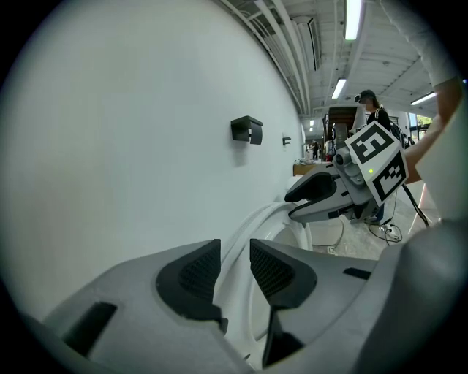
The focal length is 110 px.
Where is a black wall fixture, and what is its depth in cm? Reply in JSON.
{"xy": [246, 129], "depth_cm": 50.4}
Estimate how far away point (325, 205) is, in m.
0.126
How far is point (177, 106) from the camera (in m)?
0.304
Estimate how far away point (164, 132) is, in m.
0.289
